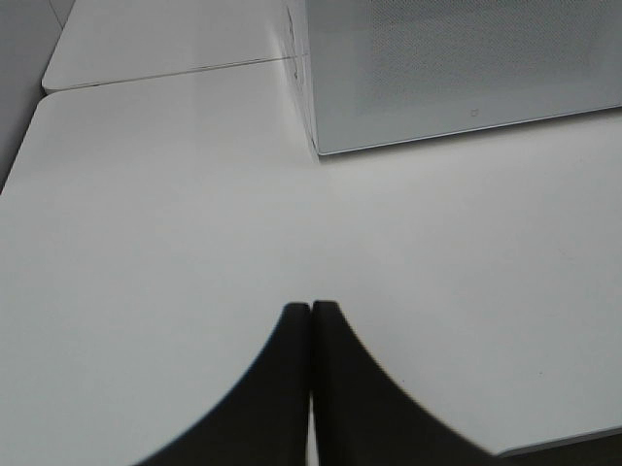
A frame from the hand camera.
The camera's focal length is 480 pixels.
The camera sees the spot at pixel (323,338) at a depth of 9.7 cm.
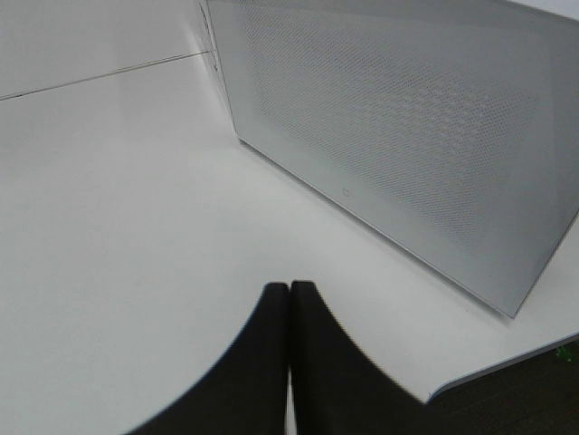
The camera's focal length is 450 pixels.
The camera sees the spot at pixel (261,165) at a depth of 50.7 cm.
